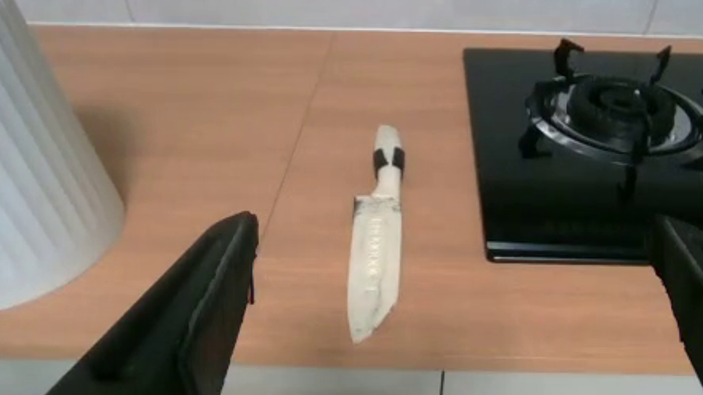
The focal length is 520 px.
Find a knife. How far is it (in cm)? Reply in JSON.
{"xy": [372, 257], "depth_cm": 44.1}
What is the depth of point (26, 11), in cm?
80.8
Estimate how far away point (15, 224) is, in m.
0.36
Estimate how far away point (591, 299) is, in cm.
43.3
